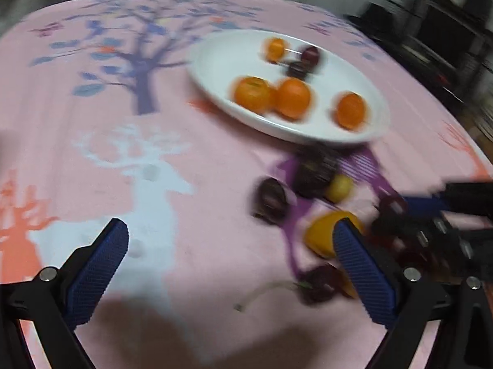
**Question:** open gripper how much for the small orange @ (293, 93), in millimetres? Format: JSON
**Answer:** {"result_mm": 36}

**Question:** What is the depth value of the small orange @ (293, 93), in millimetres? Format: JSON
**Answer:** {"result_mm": 241}

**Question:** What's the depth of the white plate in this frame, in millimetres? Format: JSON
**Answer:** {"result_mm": 335}

